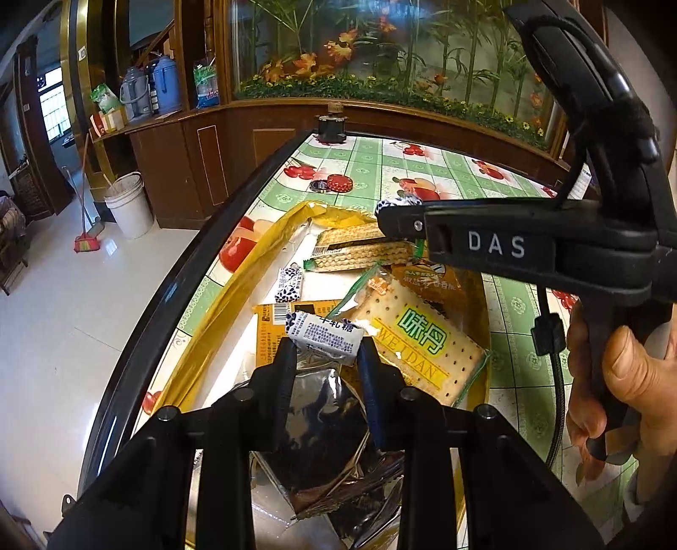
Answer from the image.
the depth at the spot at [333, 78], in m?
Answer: 0.968 m or so.
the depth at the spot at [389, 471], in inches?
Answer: About 4.0 in from the camera.
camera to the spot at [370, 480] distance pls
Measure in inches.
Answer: 3.8 in from the camera.
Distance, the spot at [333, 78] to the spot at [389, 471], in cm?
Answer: I get 135.1 cm.
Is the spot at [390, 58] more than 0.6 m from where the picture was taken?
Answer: yes
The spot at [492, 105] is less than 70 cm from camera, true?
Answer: no
